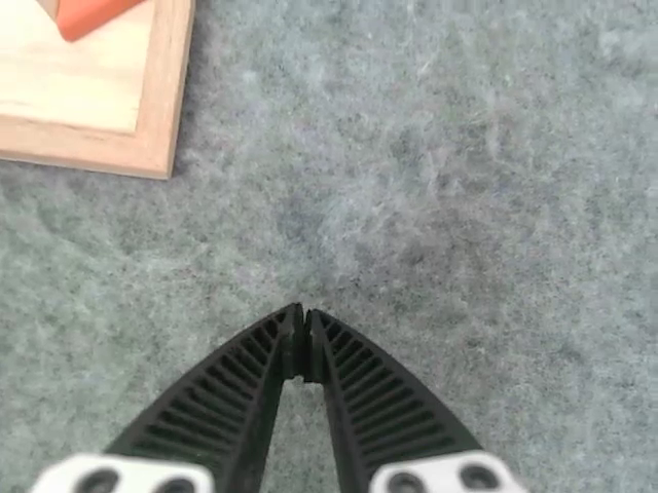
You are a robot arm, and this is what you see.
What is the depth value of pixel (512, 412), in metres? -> 0.157 m
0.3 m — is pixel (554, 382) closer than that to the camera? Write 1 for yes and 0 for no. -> 1
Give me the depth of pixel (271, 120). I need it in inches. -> 6.0 in
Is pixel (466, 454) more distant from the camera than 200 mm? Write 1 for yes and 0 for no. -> 0
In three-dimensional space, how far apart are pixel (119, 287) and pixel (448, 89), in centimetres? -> 12.7 cm
